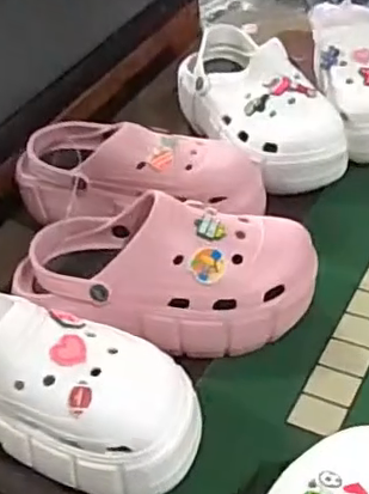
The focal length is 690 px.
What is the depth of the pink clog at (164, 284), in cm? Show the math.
Edge pixels: (30, 244), (311, 304)
True size ~ 24.3 cm
Size in the image = sqrt((311 - 30)**2 + (304 - 244)**2) = 287 px
Distance from the camera = focal length * true size / size in the image = 690 * 24.3 / 287 = 58.4 cm
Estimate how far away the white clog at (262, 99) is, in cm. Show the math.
Edge pixels: (190, 54), (342, 177)
True size ~ 21.9 cm
Size in the image = sqrt((342 - 190)**2 + (177 - 54)**2) = 196 px
Distance from the camera = focal length * true size / size in the image = 690 * 21.9 / 196 = 77.1 cm
